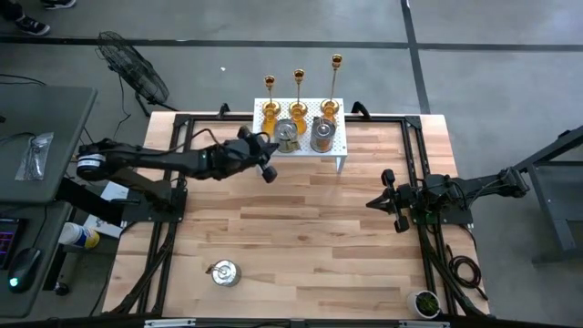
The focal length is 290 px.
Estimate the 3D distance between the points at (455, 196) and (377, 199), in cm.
22.0
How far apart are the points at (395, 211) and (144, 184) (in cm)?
74.0
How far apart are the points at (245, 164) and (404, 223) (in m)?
0.48
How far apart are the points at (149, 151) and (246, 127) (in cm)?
27.0
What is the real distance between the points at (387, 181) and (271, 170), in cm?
36.7
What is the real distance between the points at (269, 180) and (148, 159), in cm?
31.4
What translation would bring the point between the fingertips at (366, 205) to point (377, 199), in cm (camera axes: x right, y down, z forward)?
3.1, -1.8, -0.8
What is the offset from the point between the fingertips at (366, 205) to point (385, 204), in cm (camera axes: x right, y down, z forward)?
5.2, -0.5, -1.9
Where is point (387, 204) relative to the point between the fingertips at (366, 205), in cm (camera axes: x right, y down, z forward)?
5.6, -0.6, -2.3
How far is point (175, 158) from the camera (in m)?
0.73
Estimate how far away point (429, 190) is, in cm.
79.5
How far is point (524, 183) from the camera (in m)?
0.90
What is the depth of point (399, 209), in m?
0.86
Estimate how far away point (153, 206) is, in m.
0.91
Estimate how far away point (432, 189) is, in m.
0.78
